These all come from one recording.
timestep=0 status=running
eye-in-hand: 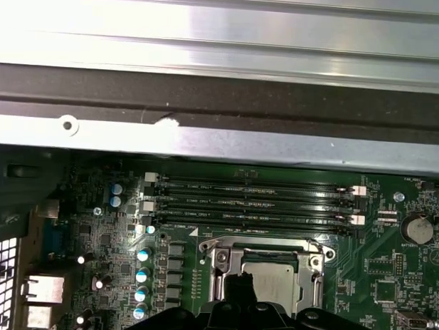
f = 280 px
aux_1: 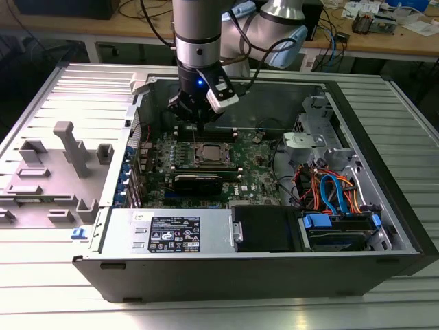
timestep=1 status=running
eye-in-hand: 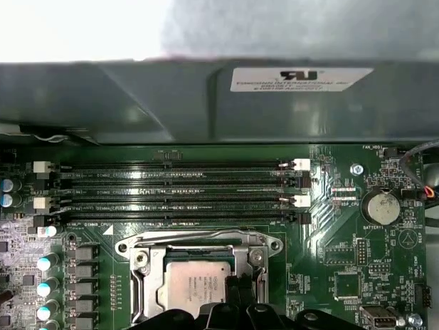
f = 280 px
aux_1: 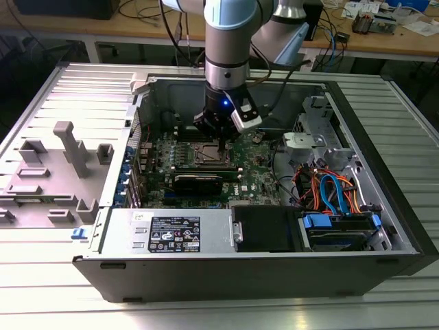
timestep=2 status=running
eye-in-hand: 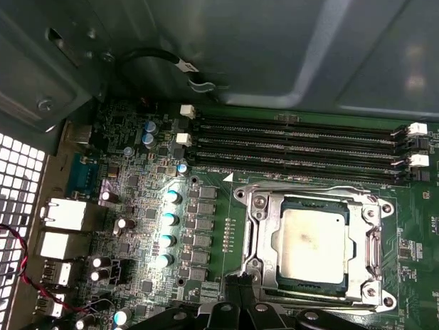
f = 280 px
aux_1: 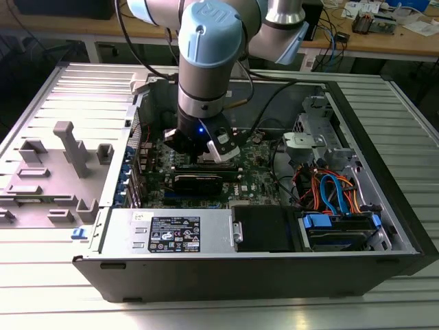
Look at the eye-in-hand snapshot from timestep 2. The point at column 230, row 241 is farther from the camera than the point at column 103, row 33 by 4 cm.
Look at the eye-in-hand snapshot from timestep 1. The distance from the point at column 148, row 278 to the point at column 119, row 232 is 3 cm.
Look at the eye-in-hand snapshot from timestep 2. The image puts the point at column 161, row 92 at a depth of 20 cm.
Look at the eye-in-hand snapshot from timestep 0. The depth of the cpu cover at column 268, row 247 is 21 cm.
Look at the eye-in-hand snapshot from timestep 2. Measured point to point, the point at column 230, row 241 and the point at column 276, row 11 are 13 cm apart.
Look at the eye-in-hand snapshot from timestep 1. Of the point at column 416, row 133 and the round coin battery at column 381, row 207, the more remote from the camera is the round coin battery at column 381, row 207.
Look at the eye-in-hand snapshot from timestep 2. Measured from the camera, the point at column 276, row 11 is 12 cm away.
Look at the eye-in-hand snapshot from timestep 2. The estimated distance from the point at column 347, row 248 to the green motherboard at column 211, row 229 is 8 cm.
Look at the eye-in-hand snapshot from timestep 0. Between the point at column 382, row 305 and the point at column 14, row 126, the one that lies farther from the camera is the point at column 382, row 305.
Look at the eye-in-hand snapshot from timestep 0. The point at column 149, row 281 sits 21 cm from the camera.
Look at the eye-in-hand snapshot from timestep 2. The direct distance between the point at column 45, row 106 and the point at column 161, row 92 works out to 8 cm.
